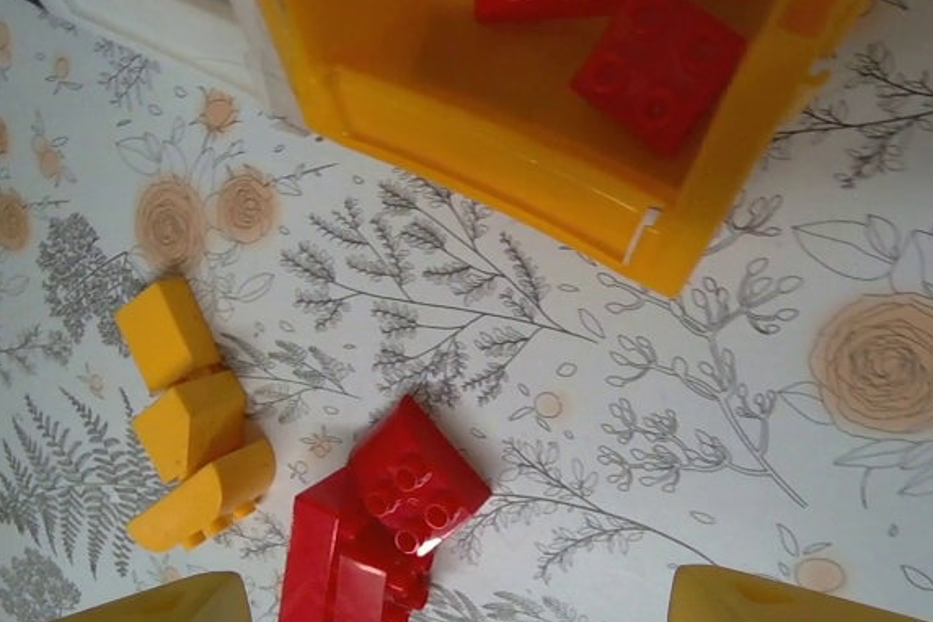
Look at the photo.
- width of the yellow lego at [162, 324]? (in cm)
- Around 3.3 cm, I'd say.
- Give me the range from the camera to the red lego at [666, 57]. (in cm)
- I'd estimate 15.7 cm.
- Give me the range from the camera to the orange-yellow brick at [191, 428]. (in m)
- I'd say 0.238 m.
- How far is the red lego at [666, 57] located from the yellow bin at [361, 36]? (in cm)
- That's roughly 8.2 cm.
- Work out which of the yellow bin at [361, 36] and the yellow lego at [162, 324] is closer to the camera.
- The yellow bin is closest.
